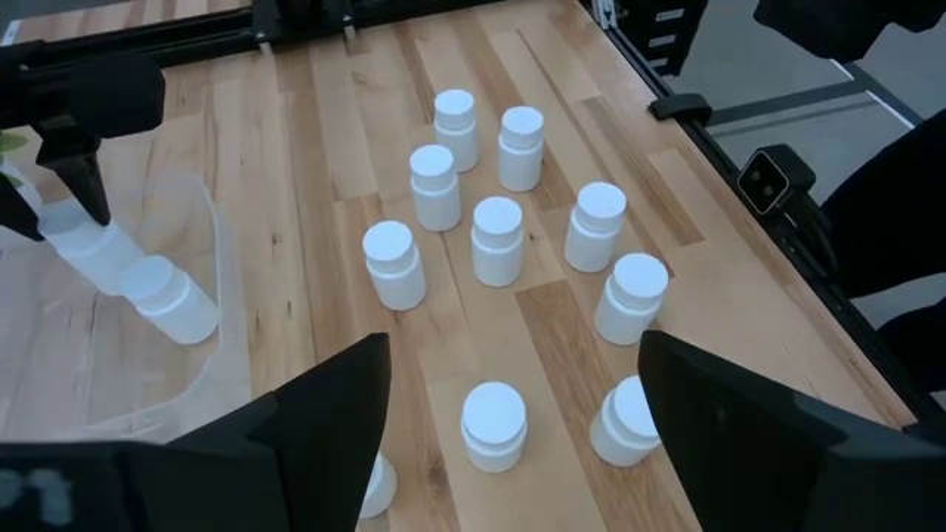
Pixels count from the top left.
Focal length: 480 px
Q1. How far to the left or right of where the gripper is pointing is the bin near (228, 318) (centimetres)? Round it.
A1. About 21 cm to the left.

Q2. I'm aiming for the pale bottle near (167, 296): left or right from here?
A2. From what I can see, left.

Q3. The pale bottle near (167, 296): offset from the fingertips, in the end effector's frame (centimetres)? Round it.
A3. Move the gripper 22 cm to the left, 7 cm down and 21 cm forward.

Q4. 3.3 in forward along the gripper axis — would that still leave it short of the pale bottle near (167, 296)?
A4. yes

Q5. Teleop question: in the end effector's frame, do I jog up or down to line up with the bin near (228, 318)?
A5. In gripper coordinates, the vertical direction toward the bin near (228, 318) is down.

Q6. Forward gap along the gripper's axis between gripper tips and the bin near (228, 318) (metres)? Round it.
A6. The bin near (228, 318): 0.25 m.

